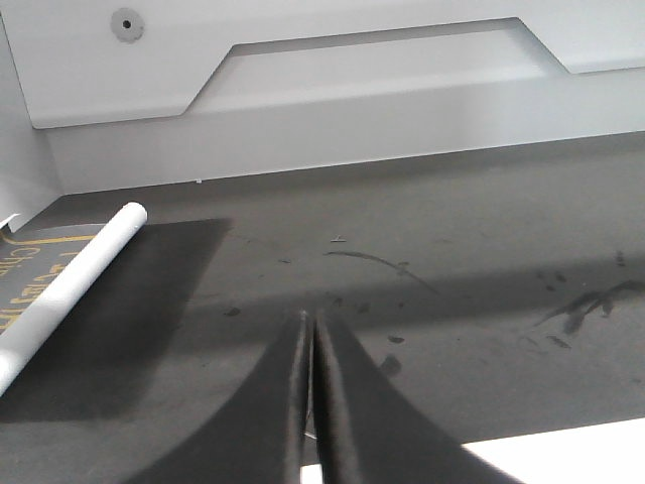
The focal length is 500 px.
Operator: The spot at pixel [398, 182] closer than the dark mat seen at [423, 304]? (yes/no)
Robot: No.
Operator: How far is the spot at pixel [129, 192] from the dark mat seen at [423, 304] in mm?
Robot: 665 millimetres.
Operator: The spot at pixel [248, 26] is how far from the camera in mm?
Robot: 867 millimetres.
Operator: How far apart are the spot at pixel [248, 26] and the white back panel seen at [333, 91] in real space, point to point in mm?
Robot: 189 millimetres.
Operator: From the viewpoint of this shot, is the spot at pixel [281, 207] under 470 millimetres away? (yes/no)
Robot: No.
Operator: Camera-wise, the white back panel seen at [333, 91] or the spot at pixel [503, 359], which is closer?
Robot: The spot at pixel [503, 359].
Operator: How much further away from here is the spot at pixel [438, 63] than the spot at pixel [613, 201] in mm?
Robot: 260 millimetres.
